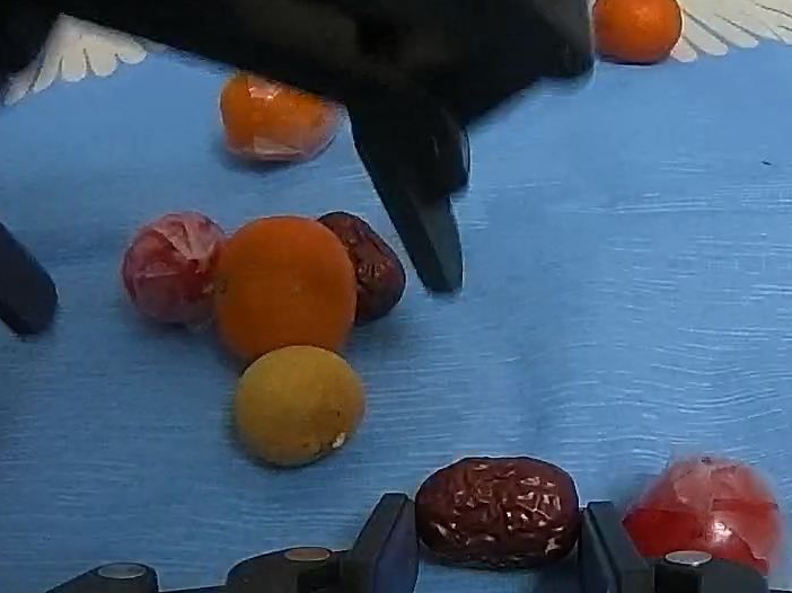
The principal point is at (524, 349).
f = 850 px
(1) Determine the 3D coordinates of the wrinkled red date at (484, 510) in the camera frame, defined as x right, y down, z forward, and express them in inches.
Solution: (-0.1, 1.3, 5.6)
